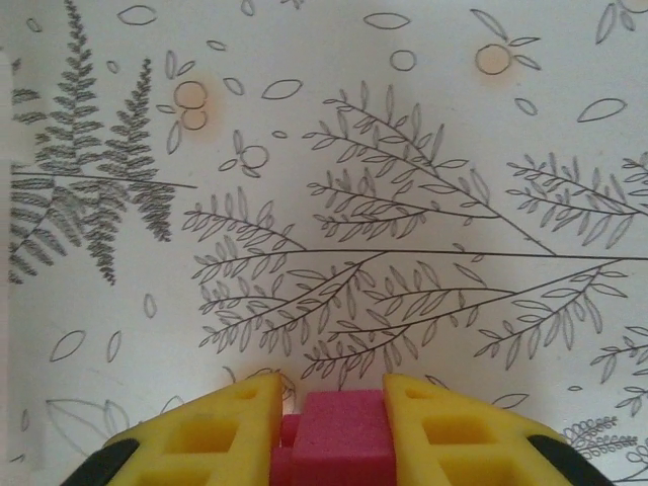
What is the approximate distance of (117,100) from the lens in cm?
10.7

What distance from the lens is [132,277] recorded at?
107 mm

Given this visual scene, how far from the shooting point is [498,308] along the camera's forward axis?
9.9cm

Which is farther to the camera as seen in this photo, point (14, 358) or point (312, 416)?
point (14, 358)

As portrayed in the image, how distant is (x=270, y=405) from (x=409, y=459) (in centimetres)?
2.8

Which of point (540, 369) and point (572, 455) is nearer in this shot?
point (572, 455)

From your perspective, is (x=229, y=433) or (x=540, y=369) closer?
(x=229, y=433)

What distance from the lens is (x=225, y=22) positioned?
104mm

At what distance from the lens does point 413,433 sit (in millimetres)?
65

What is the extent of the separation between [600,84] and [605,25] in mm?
14

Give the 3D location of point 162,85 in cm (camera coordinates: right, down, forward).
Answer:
(-4.4, -4.2, 10.6)

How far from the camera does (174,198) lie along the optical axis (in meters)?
0.106

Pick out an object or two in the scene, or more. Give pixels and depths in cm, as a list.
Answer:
- pink lego [339,436]: 7.8 cm

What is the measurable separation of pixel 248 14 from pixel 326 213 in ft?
0.186

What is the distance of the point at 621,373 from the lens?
0.097 m

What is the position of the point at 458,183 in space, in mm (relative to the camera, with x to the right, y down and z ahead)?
(33, -15, 100)

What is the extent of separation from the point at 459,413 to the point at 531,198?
57 millimetres

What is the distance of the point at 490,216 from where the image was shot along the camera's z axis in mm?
99
